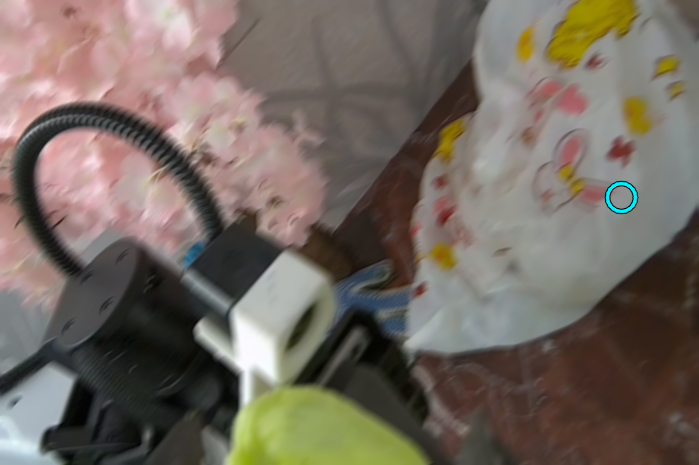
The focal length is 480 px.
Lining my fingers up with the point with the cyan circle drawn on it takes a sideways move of 22.4 cm to the right.
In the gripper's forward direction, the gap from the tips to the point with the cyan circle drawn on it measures 26.0 cm.
